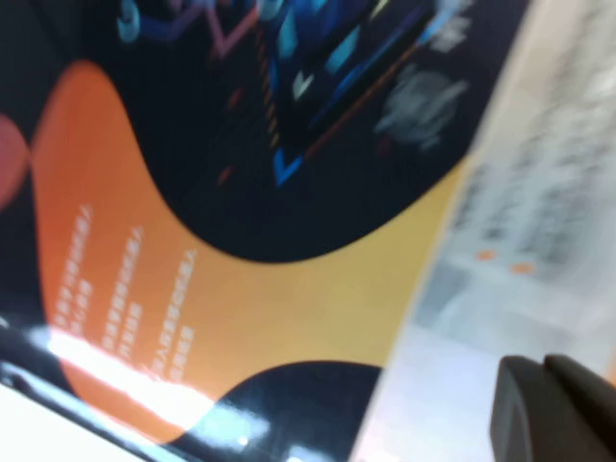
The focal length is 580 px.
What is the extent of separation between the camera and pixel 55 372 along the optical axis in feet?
0.624

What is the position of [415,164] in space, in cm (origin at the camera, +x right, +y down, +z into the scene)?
(2.7, -2.0, 14.6)

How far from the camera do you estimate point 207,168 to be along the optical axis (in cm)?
16.3

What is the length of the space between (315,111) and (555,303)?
0.076 metres

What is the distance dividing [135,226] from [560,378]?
12.1 centimetres

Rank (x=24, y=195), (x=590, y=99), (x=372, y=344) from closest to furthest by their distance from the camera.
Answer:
(x=590, y=99), (x=372, y=344), (x=24, y=195)

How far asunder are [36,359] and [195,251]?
71mm

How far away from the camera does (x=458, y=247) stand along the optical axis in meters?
0.146

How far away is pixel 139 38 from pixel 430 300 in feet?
0.350

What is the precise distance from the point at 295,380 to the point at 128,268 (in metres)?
0.060

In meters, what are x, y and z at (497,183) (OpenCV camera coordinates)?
(0.046, -0.015, 0.141)

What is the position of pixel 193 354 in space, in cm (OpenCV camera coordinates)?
(-3.3, 3.3, 17.3)

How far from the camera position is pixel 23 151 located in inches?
7.12

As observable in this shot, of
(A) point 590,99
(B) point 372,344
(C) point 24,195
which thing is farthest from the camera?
(C) point 24,195

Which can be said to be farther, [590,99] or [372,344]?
[372,344]

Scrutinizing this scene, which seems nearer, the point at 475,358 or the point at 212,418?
the point at 475,358

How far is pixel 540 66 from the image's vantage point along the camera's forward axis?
13.5cm

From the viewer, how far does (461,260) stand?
14.6 cm

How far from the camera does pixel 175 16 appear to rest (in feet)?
0.520

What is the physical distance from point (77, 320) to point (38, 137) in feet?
0.188

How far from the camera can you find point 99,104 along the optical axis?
0.558 ft

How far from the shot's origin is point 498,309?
0.477 ft
